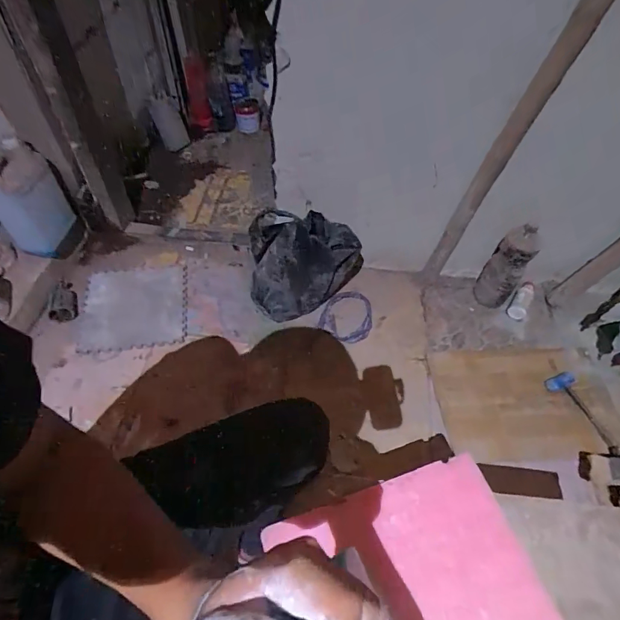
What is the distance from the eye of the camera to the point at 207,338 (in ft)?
4.065

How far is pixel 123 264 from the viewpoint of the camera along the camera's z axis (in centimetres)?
140.7

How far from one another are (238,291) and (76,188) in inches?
22.12

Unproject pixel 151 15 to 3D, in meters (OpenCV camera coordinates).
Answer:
(-0.605, -1.125, 1.624)

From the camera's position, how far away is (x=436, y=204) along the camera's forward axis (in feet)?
3.851

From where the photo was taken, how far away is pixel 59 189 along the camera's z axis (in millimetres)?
1235

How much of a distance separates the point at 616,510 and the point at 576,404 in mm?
562

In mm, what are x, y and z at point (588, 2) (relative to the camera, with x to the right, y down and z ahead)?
(484, -534, 737)

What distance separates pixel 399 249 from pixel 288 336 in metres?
0.442

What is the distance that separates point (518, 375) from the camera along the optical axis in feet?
3.974

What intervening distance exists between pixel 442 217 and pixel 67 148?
105.1 cm

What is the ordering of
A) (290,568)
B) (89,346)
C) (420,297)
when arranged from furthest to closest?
(420,297)
(89,346)
(290,568)

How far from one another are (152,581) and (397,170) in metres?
1.029

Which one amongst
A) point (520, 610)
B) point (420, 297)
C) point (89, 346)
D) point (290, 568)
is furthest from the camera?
point (420, 297)

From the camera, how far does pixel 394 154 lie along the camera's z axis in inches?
41.23

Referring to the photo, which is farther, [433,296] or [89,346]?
[433,296]

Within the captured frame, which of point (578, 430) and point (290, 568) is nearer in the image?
point (290, 568)

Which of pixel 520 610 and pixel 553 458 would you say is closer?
pixel 520 610

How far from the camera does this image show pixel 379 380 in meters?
1.167

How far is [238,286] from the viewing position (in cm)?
132.4

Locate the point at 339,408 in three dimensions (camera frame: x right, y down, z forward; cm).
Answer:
(7.8, 26.2, 113.1)

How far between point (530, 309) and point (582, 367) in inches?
8.98

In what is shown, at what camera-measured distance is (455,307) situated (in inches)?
51.42
